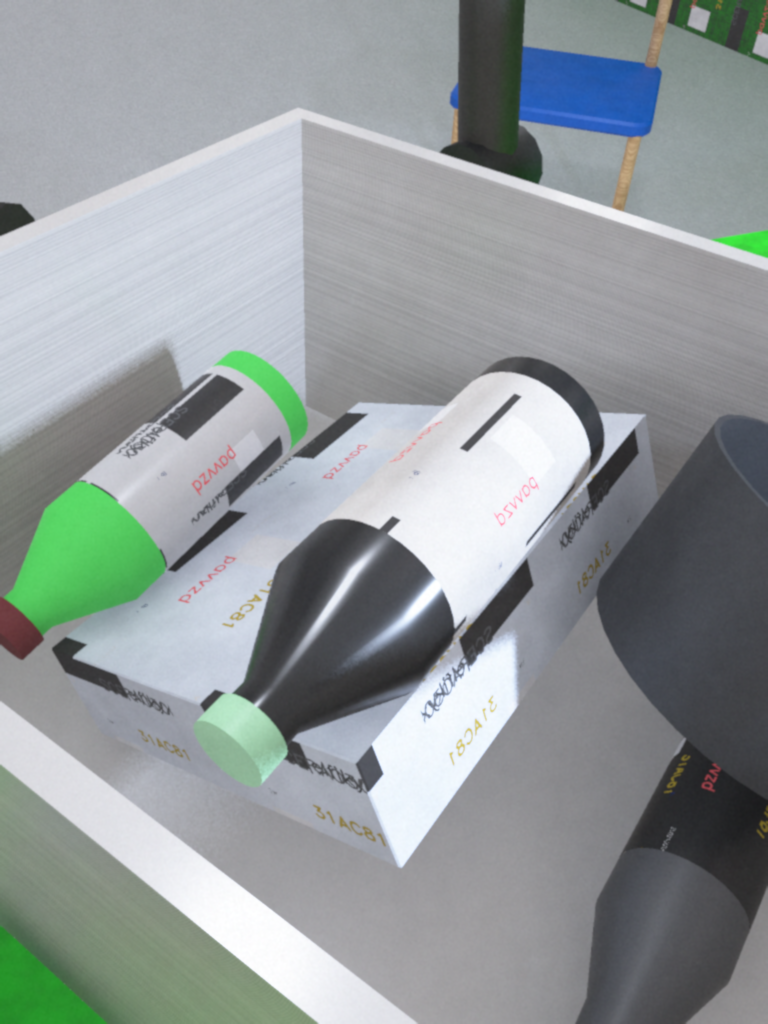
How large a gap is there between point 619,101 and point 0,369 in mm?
1888

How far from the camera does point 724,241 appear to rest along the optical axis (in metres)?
0.941

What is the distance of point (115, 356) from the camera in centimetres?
50.7

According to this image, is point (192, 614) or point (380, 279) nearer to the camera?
point (192, 614)

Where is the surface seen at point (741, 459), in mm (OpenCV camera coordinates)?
(181, -27, 459)

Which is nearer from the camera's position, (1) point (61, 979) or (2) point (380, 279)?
(1) point (61, 979)

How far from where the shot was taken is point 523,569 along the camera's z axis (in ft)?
1.328

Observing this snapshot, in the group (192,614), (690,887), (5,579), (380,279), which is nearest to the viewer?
(690,887)

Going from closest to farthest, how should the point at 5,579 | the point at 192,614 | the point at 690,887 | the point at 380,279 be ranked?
the point at 690,887
the point at 192,614
the point at 5,579
the point at 380,279

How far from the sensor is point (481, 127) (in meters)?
0.655

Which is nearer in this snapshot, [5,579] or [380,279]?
[5,579]

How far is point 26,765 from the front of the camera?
230 mm

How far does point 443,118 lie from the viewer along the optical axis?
310.1 centimetres

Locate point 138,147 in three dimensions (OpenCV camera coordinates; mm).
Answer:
(-759, -1127, 2808)

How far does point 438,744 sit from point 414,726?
21 mm

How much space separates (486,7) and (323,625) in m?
0.486

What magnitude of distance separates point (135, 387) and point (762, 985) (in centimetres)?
44.3

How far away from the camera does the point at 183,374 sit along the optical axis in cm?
56.2

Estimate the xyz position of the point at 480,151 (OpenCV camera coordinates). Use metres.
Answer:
(0.070, -0.261, 0.658)

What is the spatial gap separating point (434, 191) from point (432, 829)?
0.351 metres

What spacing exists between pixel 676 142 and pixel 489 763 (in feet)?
10.006

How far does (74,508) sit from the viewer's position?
0.438 meters

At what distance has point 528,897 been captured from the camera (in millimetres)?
431
